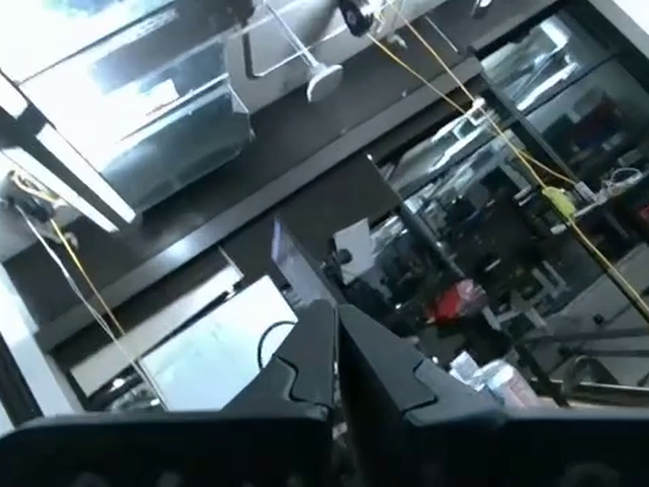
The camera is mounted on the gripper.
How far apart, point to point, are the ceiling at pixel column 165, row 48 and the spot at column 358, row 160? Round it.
About 1.8m
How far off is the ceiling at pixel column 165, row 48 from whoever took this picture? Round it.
About 2.3m
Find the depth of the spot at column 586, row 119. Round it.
About 4.0m
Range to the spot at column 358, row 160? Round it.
About 3.6m
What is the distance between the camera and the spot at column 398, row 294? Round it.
About 3.6m
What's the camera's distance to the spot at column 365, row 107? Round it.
About 3.7m
